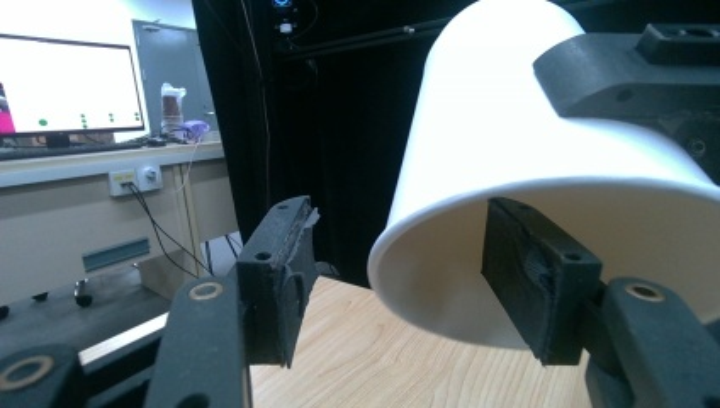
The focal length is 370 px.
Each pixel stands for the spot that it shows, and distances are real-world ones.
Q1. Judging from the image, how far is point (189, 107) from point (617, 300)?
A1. 3.93 meters.

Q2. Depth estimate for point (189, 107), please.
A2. 3.49 meters.

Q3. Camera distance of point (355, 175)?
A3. 1.35 meters.

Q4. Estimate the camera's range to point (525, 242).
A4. 0.08 meters.

